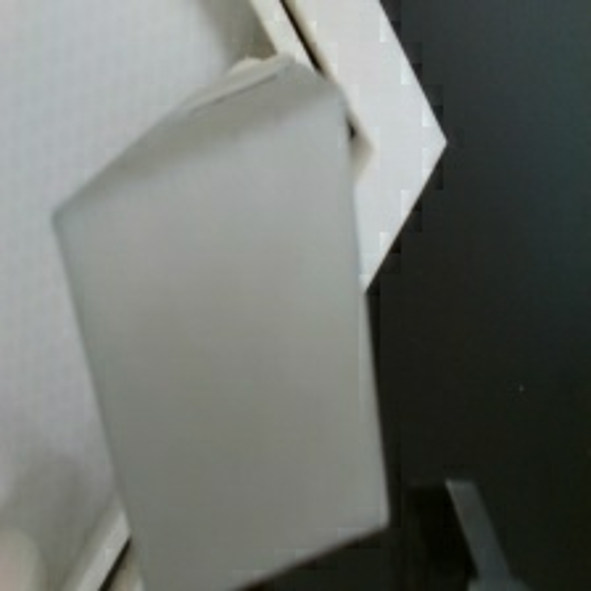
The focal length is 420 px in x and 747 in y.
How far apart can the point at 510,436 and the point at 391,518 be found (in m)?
0.066

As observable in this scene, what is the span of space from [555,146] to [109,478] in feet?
0.717

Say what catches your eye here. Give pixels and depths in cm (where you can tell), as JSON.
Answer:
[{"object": "held leg", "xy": [225, 344]}, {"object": "slab", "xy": [80, 106], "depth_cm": 16.0}]

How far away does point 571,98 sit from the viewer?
0.614 ft

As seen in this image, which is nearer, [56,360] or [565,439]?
[56,360]

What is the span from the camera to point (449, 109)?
0.595ft

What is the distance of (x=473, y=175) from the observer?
18.8 cm

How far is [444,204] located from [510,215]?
0.032m

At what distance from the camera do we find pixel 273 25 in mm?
140

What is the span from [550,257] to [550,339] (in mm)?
24

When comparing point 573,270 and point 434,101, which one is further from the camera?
point 573,270

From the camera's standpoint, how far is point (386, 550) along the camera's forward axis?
219 mm

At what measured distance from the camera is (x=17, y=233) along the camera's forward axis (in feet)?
0.542

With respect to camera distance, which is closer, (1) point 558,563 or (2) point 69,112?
(2) point 69,112

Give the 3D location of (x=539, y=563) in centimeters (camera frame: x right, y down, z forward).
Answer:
(13.4, 8.6, 23.4)

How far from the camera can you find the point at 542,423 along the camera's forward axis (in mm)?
217

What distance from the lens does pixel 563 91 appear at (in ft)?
0.610

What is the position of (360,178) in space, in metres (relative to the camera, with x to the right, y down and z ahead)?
(0.022, -0.023, 0.154)
